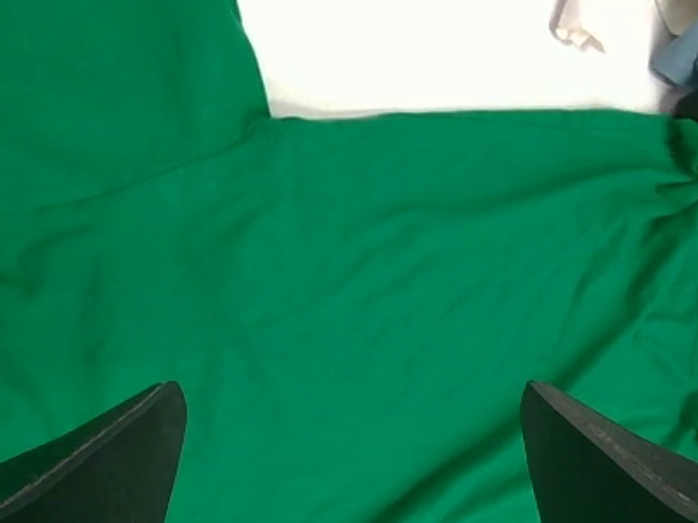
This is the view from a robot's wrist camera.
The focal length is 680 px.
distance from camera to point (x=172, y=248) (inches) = 13.0
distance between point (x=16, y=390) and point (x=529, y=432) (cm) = 24.6
